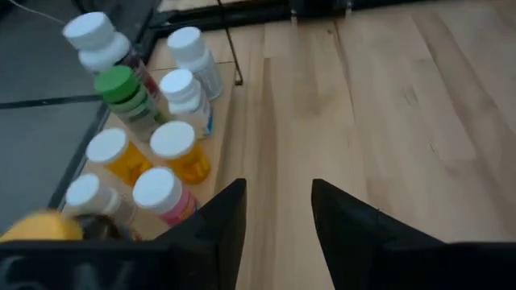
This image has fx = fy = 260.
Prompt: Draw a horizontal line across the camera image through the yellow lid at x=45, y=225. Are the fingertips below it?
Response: no

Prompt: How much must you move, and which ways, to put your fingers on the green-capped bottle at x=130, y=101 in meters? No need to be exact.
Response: left by 0.16 m, up by 0.00 m and forward by 0.21 m

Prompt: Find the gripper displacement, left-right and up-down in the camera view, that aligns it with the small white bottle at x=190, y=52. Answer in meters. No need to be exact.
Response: left by 0.10 m and up by 0.06 m

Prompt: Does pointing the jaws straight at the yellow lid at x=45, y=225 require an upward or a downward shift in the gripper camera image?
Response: down

